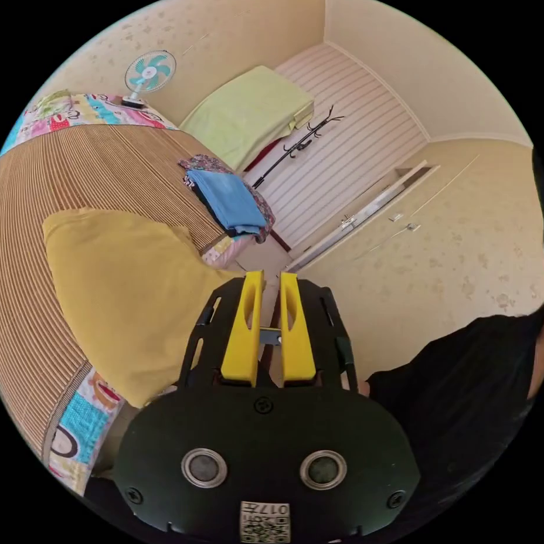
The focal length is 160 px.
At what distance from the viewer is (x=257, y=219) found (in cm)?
82.2

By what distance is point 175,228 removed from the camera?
1.479ft

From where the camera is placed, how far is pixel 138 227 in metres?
0.333

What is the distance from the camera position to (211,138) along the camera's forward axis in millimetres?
1657

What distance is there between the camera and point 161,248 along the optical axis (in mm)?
366

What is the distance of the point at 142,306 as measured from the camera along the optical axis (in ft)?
0.883

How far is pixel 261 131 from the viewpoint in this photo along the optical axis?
64.90 inches

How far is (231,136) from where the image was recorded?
1.658m

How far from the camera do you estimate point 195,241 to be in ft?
1.730

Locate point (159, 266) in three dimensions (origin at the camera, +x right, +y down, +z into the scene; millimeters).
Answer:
(-267, -15, 339)

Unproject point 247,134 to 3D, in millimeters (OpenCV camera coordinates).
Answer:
(-314, -1735, 1659)

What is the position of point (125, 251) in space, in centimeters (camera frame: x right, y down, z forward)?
(-32.1, -4.8, 27.6)
